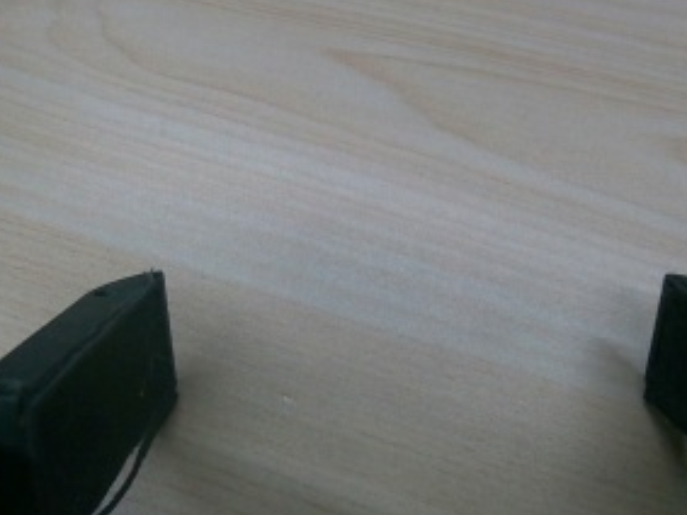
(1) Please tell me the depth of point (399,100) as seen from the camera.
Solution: 5.2 inches from the camera.
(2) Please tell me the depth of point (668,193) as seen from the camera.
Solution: 4.6 inches from the camera.
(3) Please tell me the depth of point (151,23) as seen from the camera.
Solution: 5.9 inches from the camera.
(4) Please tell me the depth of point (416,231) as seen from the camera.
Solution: 4.5 inches from the camera.
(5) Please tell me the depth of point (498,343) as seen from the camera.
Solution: 4.0 inches from the camera.
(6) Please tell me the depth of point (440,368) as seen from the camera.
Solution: 3.9 inches from the camera.
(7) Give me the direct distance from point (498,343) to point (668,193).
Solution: ~2.2 inches
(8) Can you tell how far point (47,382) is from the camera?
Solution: About 2.2 inches.
